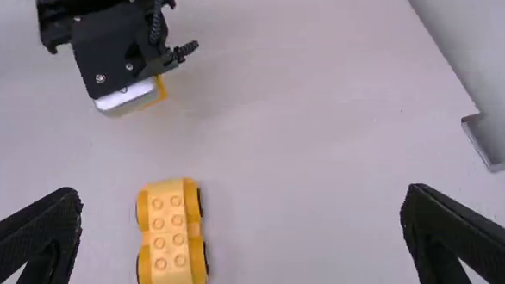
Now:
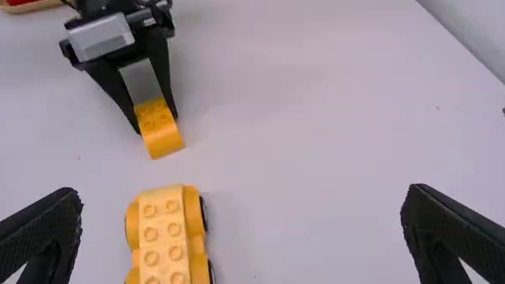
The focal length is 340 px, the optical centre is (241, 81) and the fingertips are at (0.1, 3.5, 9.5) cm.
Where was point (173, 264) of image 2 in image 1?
[176, 248]
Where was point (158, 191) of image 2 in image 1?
[163, 186]
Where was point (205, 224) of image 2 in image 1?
[201, 210]
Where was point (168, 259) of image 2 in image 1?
[172, 244]
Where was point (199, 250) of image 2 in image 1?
[196, 234]
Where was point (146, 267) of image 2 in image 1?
[155, 249]
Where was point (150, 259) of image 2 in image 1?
[158, 243]
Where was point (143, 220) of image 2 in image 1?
[152, 211]
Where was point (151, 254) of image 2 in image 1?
[159, 239]
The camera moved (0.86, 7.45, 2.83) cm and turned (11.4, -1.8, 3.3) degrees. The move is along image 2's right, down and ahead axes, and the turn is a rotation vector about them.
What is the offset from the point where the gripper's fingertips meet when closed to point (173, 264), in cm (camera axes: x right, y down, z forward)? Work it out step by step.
Match in image 1: (176, 248)
Lens distortion: small
Without the rotation = (176, 248) rotated by (-11.4, 1.8, -3.3) degrees = (192, 345)
Disparity in y = 345 - 264 = 81 px
Pixels from centre = 345 - 81 = 264 px
Depth = (focal length · move down - pixels from centre · move ahead) / disparity = (340 · 7.45 - 264 · 2.83) / 81 = (2533 - 747.12) / 81 = 1785.88 / 81 = 22.0 cm
Right of the camera ≈ -4.5 cm
Down from the camera ≈ 12.0 cm
From the fingertips = (right, down, depth) - fingertips = (-4.5, 12.0, 22.0) - (0.1, 3.5, 9.5) = (-4.6, 8.5, 12.5) cm
Between the fingers? no
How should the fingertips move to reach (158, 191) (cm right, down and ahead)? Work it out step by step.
Match in image 1: (163, 186)
Lens distortion: small
Without the rotation = (163, 186) rotated by (-11.4, 1.8, -3.3) degrees = (177, 270)
Disparity in y = 270 - 191 = 79 px
Pixels from centre = 270 - 81 = 189 px
Depth = (focal length · move down - pixels from centre · move ahead) / disparity = (340 · 7.45 - 189 · 2.83) / 79 = (2533 - 534.87) / 79 = 1998.13 / 79 = 25.3 cm
Right of the camera ≈ -6.3 cm
Down from the camera ≈ 8.3 cm
From the fingertips = (right, down, depth) - fingertips = (-6.3, 8.3, 25.3) - (0.1, 3.5, 9.5) = (-6.4, 4.8, 15.8) cm
Between the fingers? no
